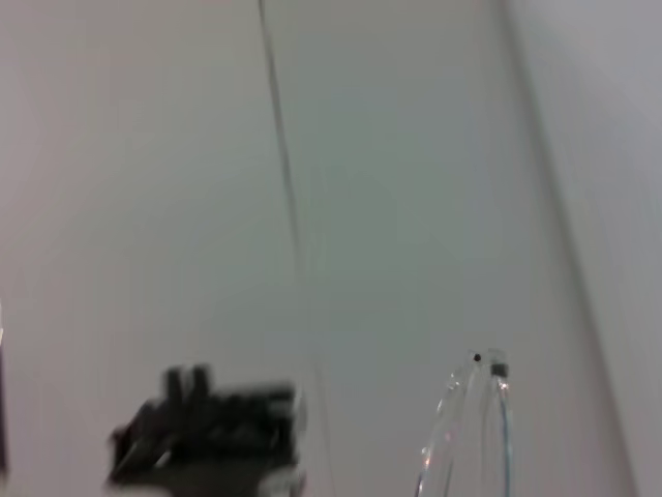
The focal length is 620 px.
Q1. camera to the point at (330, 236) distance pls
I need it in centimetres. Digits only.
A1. 69.5

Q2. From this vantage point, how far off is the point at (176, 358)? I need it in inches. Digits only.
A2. 26.5

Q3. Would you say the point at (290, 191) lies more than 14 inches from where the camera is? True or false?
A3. True

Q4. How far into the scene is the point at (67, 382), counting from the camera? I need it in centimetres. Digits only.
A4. 67.4

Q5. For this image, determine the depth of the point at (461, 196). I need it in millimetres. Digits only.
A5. 705

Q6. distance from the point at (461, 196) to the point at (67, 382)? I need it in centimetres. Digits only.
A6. 47.4

